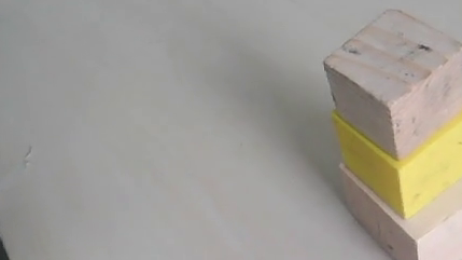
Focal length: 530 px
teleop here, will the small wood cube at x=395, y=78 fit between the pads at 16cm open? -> yes
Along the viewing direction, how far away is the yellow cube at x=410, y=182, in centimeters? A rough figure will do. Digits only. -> 31
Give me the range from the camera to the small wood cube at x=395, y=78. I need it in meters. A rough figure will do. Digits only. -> 0.27
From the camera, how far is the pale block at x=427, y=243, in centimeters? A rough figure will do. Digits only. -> 34
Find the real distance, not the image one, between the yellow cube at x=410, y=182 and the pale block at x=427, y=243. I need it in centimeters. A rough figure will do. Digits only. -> 5
